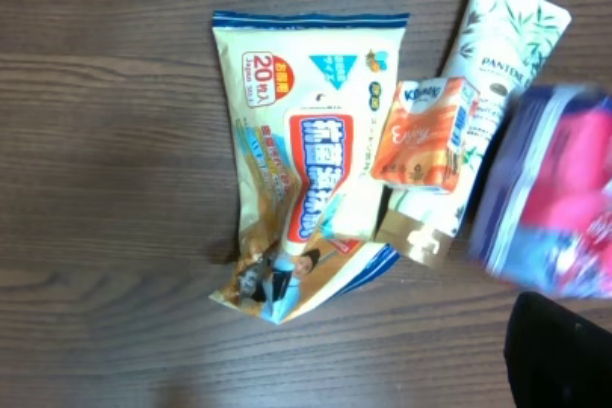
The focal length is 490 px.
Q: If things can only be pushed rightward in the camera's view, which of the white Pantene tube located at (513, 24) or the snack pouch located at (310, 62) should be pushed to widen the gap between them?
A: the white Pantene tube
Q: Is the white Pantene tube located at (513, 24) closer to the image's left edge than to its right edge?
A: no
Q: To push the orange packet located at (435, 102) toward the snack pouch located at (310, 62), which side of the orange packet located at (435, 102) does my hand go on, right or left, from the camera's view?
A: right
